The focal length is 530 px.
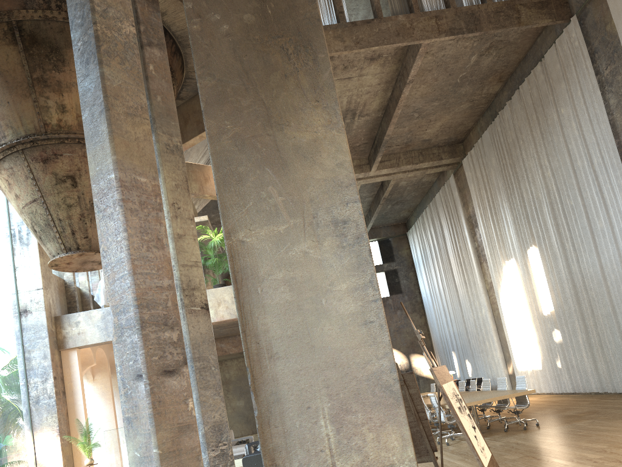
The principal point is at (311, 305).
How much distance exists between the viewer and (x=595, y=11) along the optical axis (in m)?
11.7

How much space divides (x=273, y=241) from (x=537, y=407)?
12.1m

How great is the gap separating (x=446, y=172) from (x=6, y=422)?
38.4 metres

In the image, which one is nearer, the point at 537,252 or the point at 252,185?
the point at 252,185

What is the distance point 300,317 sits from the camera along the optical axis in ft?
13.1

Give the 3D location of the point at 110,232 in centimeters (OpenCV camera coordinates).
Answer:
(-126, -46, 335)

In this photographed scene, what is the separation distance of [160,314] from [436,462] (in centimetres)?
395

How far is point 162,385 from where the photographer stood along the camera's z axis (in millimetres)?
3178

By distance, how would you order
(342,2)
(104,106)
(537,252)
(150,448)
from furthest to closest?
(537,252) > (342,2) > (104,106) > (150,448)

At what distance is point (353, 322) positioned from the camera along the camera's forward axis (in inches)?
158

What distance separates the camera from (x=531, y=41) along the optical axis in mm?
14079

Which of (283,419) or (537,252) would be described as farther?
(537,252)

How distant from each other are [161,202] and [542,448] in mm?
7177

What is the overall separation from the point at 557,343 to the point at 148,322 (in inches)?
577

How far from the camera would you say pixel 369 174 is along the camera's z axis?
771 inches

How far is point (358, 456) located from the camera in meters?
3.85

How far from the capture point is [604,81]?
466 inches

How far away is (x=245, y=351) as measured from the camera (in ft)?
12.9

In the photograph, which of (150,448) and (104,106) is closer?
(150,448)

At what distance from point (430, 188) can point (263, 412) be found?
21.8 meters

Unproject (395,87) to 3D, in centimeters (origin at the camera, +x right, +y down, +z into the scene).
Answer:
(234, -607, 1484)

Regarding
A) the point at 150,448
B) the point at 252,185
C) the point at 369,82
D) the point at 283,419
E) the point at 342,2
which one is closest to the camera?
the point at 150,448

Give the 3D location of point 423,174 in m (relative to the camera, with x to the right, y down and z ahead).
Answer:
(4.35, -5.07, 20.60)
